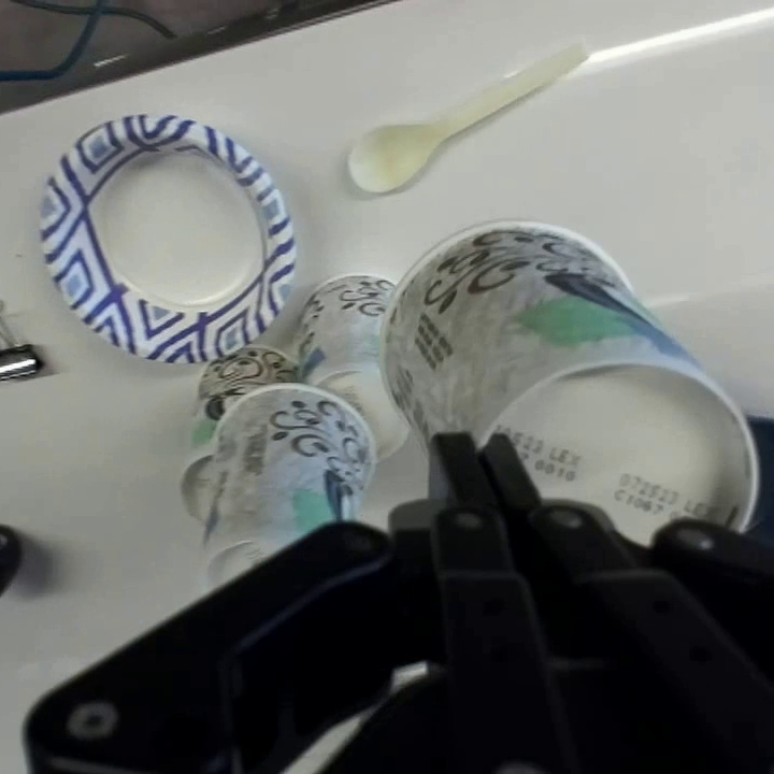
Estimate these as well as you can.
1. Would lifting the cup straight up in the picture leave it on the left side of the image?
no
2. Where should a robot be, left or right of the cup, to pull it away from the side edge of the picture it's nearest?
left
